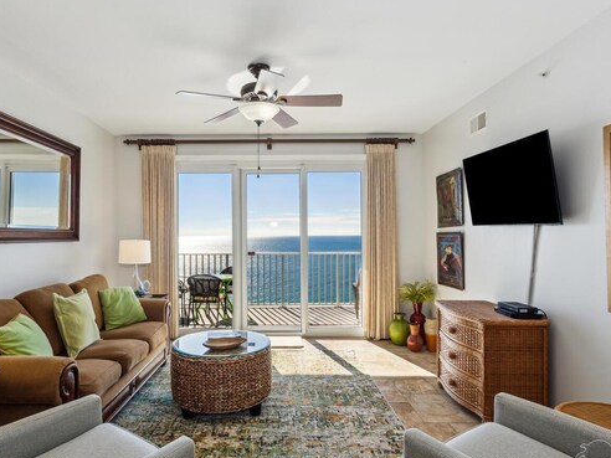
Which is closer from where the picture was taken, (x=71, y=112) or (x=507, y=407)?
(x=507, y=407)

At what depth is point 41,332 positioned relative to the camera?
7.32 feet

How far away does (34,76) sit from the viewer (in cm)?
274

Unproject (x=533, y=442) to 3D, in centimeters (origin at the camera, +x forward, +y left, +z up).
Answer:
(154, -91, -86)

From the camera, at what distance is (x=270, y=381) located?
267 cm

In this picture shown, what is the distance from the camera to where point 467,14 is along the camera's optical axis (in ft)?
7.33

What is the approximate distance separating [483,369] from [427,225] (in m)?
2.36

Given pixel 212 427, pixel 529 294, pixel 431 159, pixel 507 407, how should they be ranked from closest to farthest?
pixel 507 407, pixel 212 427, pixel 529 294, pixel 431 159

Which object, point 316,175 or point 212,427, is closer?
point 212,427

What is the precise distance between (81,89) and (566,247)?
157 inches

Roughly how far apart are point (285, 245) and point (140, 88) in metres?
2.56

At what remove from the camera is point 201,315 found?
4811 mm

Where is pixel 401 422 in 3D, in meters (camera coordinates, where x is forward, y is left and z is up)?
(2.58, -0.66, -1.36)

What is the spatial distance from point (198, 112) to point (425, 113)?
2429mm

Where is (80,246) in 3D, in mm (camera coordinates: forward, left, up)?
(3613, 2401, -186)

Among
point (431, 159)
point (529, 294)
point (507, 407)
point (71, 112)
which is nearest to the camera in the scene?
point (507, 407)

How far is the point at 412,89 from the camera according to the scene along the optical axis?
3.37 metres

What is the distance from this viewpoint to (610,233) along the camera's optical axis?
223 centimetres

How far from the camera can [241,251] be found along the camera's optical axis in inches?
183

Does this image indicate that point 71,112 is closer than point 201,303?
Yes

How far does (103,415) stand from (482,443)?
2.17m

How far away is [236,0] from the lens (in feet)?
6.55

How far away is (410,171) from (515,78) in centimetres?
182
